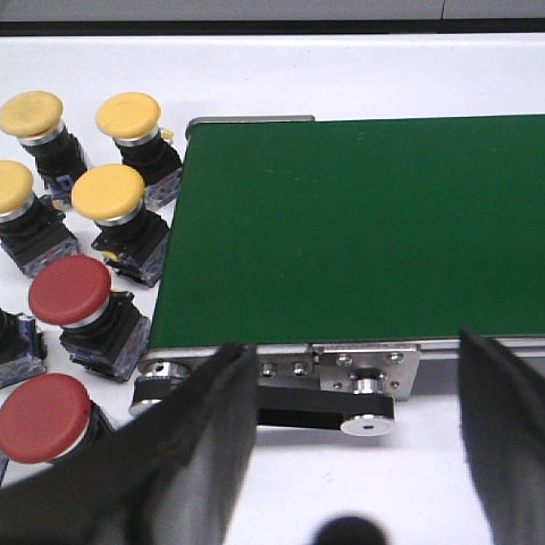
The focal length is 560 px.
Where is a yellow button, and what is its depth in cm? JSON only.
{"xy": [130, 114], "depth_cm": 34.5}
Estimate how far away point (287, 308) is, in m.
0.27
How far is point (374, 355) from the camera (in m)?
0.27
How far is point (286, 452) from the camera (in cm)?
30.4
